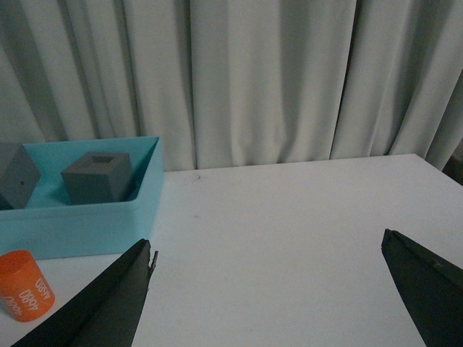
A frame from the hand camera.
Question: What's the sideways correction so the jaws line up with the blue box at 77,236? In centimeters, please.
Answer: Left by 23.9 centimeters

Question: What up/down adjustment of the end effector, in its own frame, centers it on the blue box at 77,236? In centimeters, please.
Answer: Down by 22.2 centimeters

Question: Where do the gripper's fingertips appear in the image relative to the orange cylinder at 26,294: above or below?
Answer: Above

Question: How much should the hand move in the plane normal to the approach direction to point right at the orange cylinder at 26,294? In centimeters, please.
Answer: Left by 25.6 centimeters, down by 22.6 centimeters

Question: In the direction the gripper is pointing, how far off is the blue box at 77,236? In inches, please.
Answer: About 9.8 inches

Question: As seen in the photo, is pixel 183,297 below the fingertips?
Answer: Yep

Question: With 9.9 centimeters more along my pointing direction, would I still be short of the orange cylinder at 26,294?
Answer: Yep

